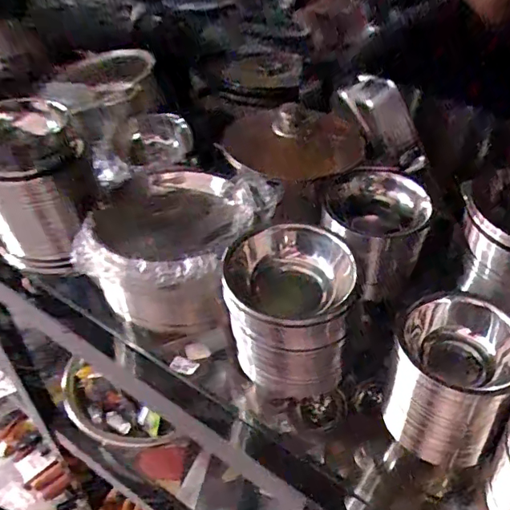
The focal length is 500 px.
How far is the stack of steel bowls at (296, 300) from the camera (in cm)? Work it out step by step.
Edge pixels: (289, 223), (289, 398)
Actual size ≈ 17.8 cm
Size in pixels = 398 − 223 = 175 px
Distance = focal length × actual size / size in pixels = 500 × 17.8 / 175 = 50.9 cm
